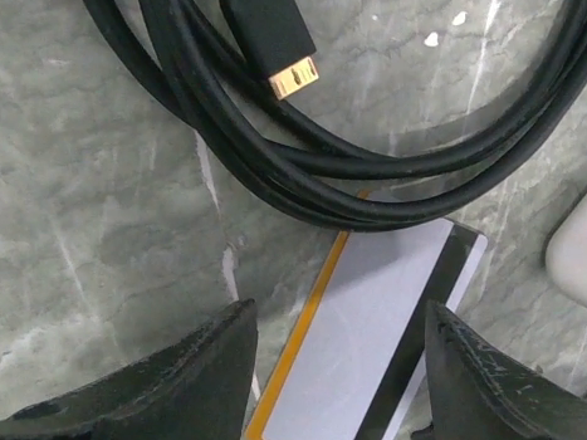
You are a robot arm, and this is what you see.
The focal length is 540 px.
[request] distance from camera to point x=427, y=214?
[reply] 5.9 in
[request] Give me the direct distance from point x=152, y=96 to point x=153, y=436.
[reply] 3.1 in
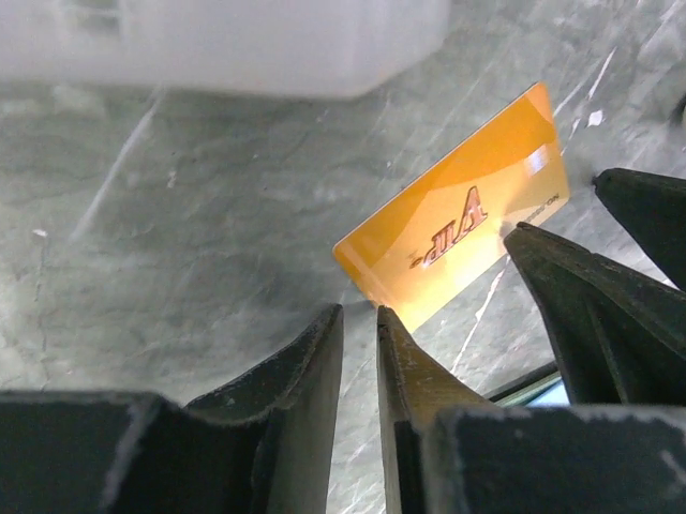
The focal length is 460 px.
[request] distance from camera to point x=613, y=307?
[reply] 4.7 in
[request] Give me the direct distance from point x=549, y=371 to point x=339, y=421.
[reply] 4.7 in
